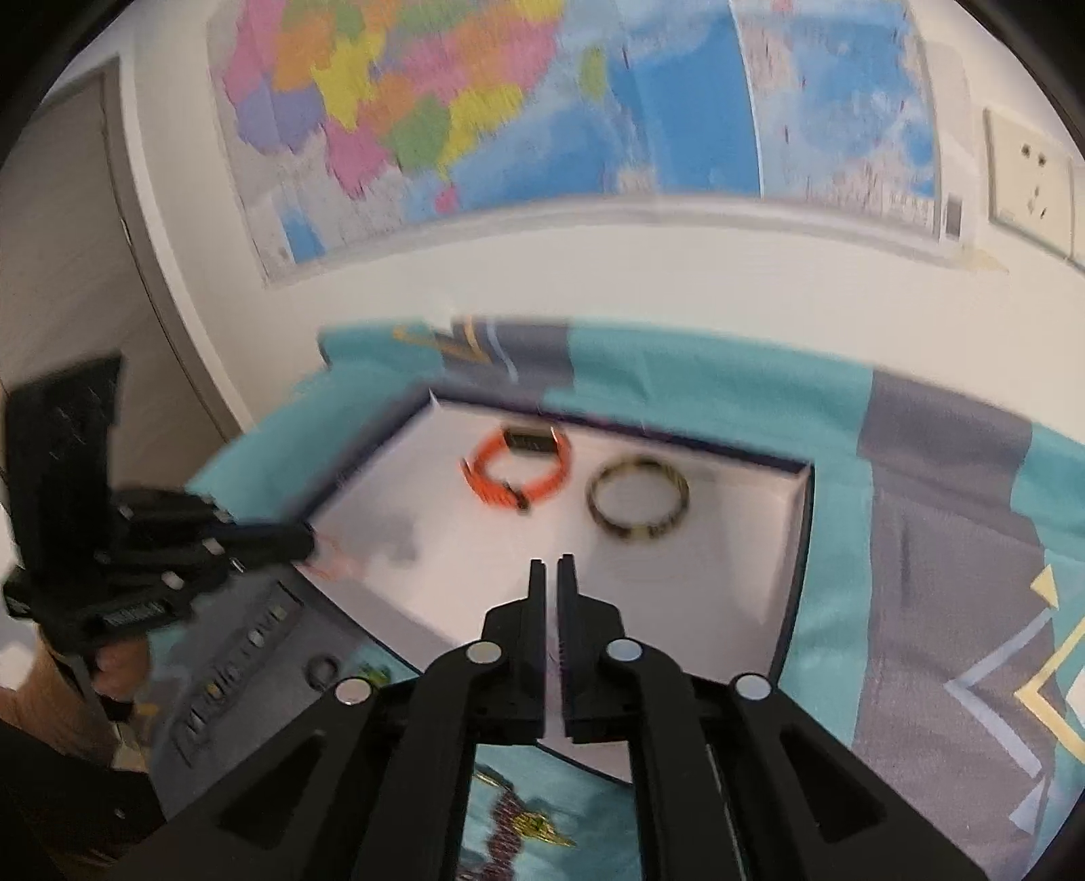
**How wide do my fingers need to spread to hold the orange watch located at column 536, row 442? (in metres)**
About 0.070 meters

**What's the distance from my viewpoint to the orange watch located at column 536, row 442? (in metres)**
About 0.285 meters

